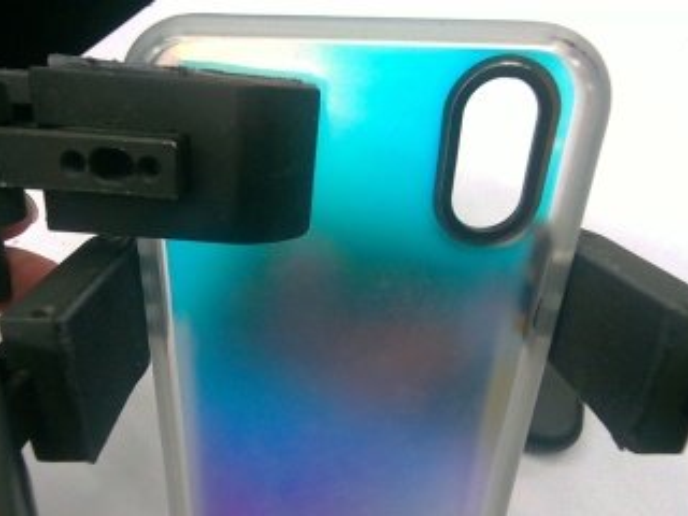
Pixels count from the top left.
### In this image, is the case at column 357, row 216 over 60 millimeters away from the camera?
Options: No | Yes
Yes

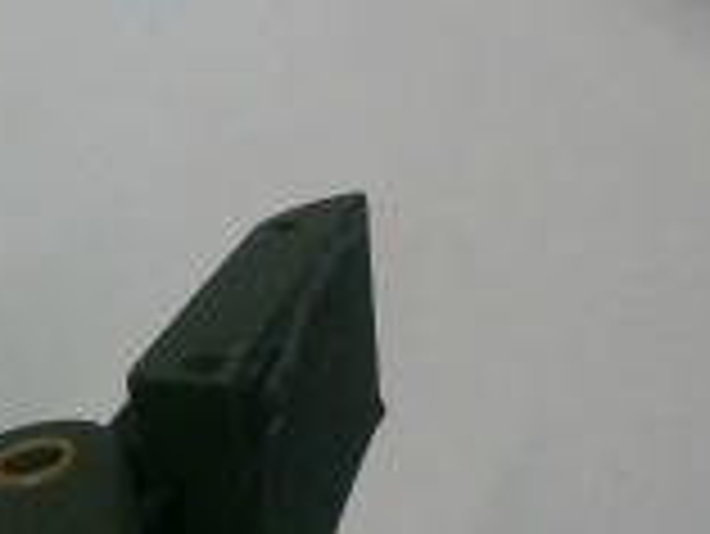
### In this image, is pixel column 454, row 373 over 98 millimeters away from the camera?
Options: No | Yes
Yes

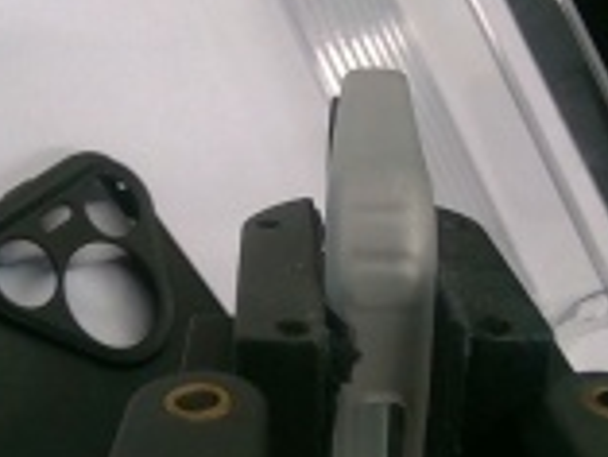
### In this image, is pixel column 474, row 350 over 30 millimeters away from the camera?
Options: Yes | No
Yes

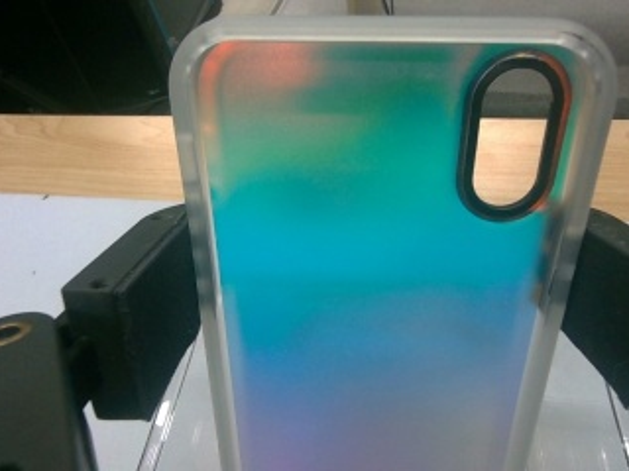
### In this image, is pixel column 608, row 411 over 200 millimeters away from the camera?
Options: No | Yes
No

